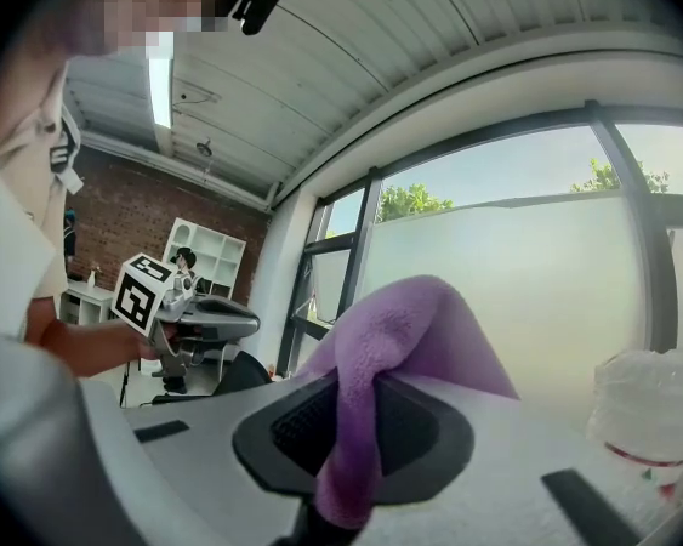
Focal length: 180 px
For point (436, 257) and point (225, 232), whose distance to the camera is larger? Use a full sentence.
Between point (436, 257) and point (225, 232), the one lying at greater depth is point (225, 232).
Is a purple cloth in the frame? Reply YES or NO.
YES.
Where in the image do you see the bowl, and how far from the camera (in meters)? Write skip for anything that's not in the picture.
skip
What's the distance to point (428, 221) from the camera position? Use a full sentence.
Seen from the camera, point (428, 221) lies at a depth of 1.06 metres.
